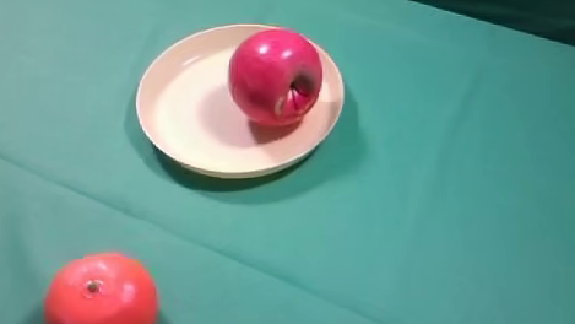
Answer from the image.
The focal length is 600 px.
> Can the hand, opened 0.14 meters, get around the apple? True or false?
true
